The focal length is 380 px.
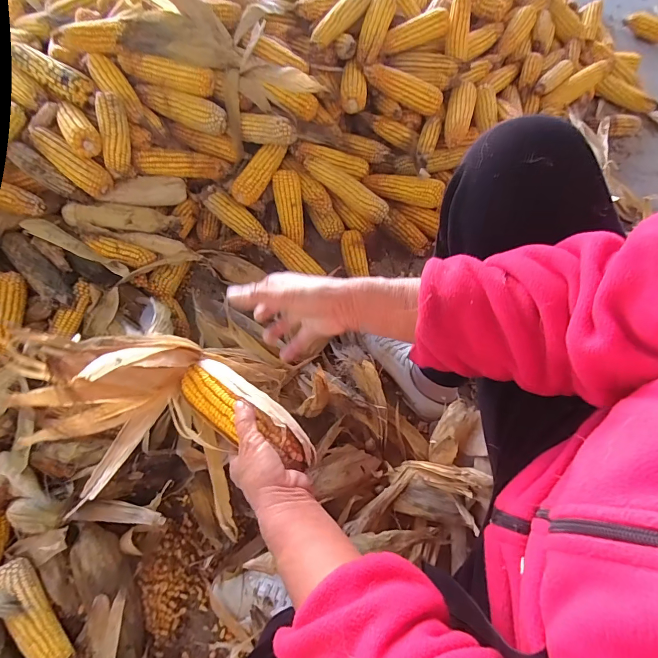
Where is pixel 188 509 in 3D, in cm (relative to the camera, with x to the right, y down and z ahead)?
(-23.3, 30.0, 62.7)

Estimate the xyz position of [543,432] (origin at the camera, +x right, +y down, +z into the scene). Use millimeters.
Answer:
(208, 101, 366)

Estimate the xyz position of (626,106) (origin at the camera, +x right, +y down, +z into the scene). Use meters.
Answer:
(0.817, -0.612, 1.038)

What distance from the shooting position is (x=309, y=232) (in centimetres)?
85.3

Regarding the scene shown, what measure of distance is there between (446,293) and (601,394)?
0.135 metres

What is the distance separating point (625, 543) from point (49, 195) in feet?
3.010

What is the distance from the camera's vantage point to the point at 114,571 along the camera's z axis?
0.541 metres

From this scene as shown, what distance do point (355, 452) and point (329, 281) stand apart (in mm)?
339

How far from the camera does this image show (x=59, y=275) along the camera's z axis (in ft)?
2.163

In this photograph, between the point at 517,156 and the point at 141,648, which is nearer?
the point at 517,156

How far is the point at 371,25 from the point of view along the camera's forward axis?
2.578ft

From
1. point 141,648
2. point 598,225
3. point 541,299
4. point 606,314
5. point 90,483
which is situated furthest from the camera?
point 141,648

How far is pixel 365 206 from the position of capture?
780 mm

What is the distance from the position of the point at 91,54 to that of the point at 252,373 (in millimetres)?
649

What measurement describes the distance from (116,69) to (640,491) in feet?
2.977

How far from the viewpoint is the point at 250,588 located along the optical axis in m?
0.546

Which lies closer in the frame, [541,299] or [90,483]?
[541,299]

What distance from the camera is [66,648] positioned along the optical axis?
49.8 cm

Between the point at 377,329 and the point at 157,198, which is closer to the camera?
the point at 377,329

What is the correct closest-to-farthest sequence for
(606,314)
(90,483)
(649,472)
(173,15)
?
(649,472), (606,314), (90,483), (173,15)

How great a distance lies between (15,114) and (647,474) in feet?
3.185

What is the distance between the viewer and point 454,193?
389 mm

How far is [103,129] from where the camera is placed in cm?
64.5
